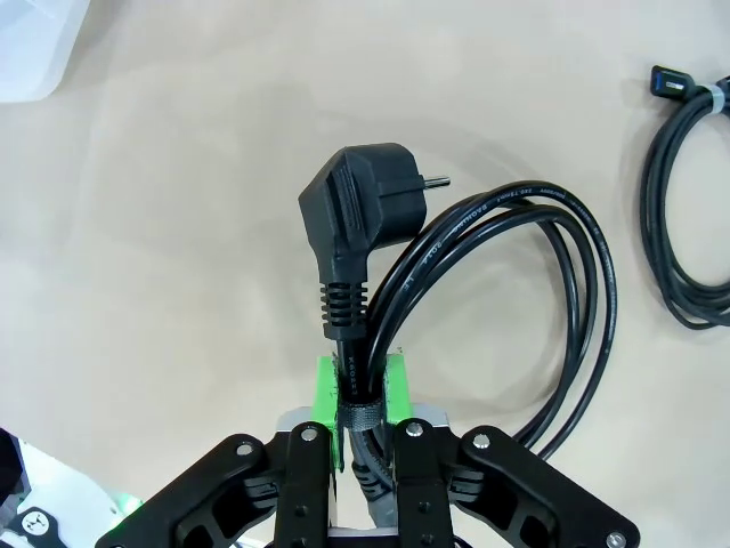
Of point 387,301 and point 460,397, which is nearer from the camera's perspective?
point 387,301

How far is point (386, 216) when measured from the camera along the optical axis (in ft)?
0.41

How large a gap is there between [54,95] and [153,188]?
0.11 meters

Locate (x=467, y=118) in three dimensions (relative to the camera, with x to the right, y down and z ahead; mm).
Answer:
(52, -82, 192)

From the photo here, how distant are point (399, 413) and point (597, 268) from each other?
0.16 metres

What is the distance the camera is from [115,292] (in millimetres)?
218

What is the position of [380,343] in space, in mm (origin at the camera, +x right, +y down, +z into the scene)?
(6, 21, 139)

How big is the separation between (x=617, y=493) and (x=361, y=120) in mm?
313

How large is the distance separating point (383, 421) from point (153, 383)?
0.17 meters

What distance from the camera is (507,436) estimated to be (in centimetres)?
10.0

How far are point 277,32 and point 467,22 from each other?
0.10 m

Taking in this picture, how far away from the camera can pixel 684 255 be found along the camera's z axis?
20.2 cm

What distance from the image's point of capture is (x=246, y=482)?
0.09 m

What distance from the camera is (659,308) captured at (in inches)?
8.25

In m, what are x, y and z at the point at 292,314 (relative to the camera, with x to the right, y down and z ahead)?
(-0.038, 0.018, 0.217)

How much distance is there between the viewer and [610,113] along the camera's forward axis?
18.7 centimetres

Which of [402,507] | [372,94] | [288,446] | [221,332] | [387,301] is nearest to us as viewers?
[402,507]

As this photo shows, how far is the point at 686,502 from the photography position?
0.25m

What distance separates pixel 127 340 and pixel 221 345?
6.6 cm

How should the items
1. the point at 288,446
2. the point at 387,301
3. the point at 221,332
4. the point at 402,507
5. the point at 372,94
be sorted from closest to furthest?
the point at 402,507, the point at 288,446, the point at 387,301, the point at 372,94, the point at 221,332

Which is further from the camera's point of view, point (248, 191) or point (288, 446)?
point (248, 191)

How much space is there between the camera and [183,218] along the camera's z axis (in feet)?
0.68

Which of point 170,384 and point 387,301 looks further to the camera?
point 170,384
